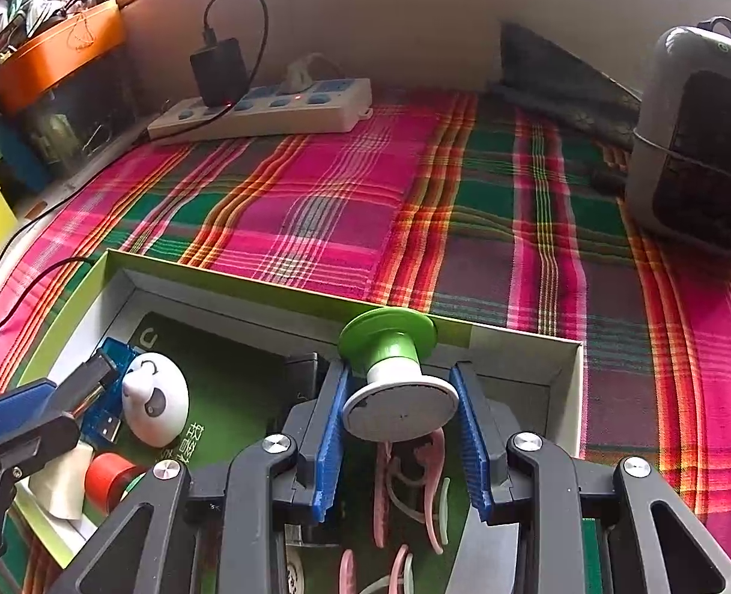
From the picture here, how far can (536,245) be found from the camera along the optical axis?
0.19m

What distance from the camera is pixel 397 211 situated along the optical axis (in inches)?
8.47

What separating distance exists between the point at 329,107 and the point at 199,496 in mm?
292

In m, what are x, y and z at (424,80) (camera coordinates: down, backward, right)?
(-0.227, -0.336, 0.059)

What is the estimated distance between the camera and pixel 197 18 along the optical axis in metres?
0.34

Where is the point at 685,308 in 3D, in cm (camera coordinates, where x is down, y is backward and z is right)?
(0.9, -14.3, 17.0)

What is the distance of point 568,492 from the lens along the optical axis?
0.06 m

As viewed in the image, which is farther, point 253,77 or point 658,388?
point 253,77

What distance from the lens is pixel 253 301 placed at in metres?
0.15

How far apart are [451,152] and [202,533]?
0.882 feet

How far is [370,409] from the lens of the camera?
0.10m

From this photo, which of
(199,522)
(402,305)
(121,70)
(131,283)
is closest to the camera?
(199,522)

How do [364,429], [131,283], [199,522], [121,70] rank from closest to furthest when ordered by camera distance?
[199,522], [364,429], [131,283], [121,70]

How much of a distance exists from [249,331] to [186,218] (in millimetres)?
130

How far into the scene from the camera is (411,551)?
10.4 cm

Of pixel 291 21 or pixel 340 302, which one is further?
pixel 291 21

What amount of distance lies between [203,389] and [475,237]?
0.516 feet

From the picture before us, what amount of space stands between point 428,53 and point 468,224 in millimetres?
232

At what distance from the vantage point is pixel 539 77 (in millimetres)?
268

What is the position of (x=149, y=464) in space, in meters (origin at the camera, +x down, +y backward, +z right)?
(0.076, -0.134, -0.098)

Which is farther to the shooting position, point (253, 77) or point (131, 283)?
point (253, 77)

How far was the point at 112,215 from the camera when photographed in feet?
0.90

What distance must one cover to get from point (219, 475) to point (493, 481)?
0.06 m
